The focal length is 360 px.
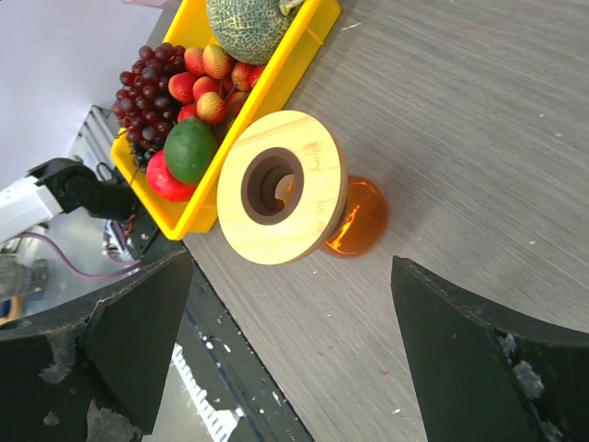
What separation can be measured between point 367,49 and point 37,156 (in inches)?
29.83

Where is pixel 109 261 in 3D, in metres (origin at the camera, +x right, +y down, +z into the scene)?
(-0.342, 0.076, 0.659)

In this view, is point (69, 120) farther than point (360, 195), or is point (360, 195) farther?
point (69, 120)

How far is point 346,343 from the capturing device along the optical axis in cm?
37.4

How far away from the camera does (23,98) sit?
70.6cm

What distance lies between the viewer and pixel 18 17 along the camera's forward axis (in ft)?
2.060

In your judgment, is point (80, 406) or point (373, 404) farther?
point (373, 404)

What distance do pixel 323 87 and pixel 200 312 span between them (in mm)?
342

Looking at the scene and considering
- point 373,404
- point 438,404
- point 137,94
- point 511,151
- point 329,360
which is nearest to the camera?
point 438,404

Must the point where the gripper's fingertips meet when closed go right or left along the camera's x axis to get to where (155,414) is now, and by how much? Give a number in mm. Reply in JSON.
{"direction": "left", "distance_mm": 43}

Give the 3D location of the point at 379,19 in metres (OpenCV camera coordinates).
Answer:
(0.095, -0.227, 0.404)

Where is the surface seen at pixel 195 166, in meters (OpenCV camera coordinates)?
(-0.121, -0.066, 0.434)

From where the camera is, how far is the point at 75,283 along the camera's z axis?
0.723 m

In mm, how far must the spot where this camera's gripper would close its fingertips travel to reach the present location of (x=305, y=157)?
130

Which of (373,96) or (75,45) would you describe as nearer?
(373,96)

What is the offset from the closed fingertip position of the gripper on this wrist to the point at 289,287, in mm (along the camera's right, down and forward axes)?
(-5, 61, 276)

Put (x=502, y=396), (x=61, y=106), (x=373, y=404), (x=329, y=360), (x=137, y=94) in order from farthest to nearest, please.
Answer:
(x=61, y=106) > (x=137, y=94) > (x=329, y=360) > (x=373, y=404) > (x=502, y=396)

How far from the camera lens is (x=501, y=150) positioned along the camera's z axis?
1.036 ft

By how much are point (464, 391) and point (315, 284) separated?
321 mm

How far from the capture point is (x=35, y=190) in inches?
19.22

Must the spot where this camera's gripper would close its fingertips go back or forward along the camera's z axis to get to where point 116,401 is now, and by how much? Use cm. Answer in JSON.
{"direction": "back", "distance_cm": 5.9}

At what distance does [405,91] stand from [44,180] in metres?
0.486

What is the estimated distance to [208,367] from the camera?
47.8cm

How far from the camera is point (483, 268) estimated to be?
311 millimetres

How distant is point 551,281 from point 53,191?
0.595m

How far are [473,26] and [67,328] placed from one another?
1.332 ft

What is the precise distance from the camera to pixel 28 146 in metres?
0.769
